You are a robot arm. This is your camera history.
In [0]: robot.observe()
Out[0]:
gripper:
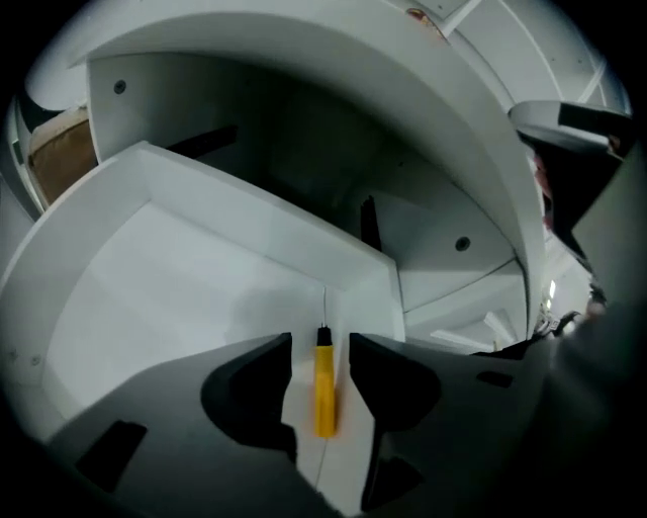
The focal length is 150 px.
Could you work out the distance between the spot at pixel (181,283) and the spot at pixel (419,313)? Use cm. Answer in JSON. {"answer_cm": 23.1}
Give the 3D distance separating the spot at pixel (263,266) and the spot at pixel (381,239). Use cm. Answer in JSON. {"answer_cm": 18.2}
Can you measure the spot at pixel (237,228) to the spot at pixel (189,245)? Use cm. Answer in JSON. {"answer_cm": 5.9}
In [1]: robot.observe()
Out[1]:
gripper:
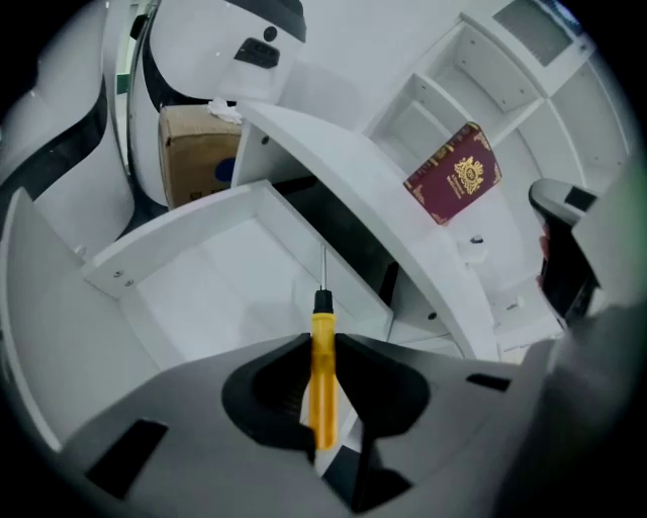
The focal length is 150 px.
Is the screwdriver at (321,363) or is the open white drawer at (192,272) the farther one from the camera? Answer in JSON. {"answer": "open white drawer"}
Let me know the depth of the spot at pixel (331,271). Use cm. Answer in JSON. {"answer_cm": 26.1}
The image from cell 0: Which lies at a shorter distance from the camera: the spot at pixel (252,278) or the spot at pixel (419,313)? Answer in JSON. {"answer": "spot at pixel (419,313)"}
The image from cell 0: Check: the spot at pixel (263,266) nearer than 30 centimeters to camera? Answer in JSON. {"answer": true}
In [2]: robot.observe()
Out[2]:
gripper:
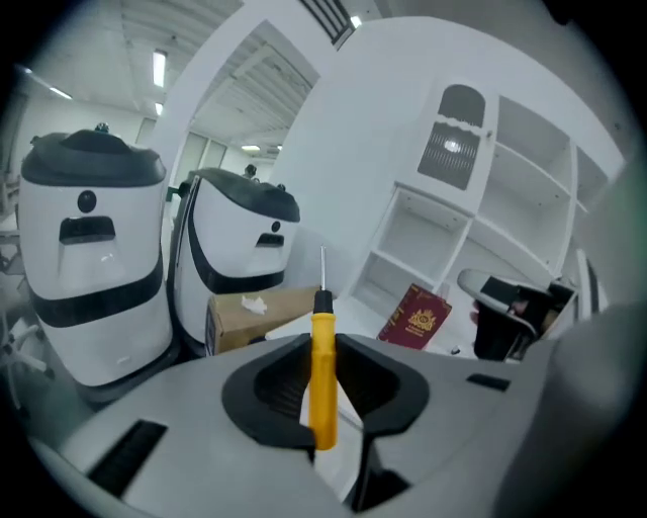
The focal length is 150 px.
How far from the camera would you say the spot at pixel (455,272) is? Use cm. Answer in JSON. {"answer_cm": 59.0}
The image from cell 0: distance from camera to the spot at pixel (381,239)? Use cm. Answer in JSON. {"answer_cm": 23.7}
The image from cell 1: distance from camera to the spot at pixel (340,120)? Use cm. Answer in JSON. {"answer_cm": 48.7}
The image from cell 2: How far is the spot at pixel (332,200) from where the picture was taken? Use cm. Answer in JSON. {"answer_cm": 95.3}
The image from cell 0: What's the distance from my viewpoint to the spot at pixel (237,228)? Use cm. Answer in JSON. {"answer_cm": 14.2}
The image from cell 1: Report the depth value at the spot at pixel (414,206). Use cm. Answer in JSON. {"answer_cm": 27.8}
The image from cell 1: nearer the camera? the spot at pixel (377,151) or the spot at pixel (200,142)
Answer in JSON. {"answer": "spot at pixel (200,142)"}
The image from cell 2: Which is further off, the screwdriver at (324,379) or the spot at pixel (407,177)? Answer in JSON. {"answer": "spot at pixel (407,177)"}
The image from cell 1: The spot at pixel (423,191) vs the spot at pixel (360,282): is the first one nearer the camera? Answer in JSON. {"answer": false}
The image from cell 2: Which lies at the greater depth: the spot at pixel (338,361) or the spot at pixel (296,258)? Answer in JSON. {"answer": "spot at pixel (296,258)"}
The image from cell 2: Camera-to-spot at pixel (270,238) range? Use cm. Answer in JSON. {"answer_cm": 70.0}
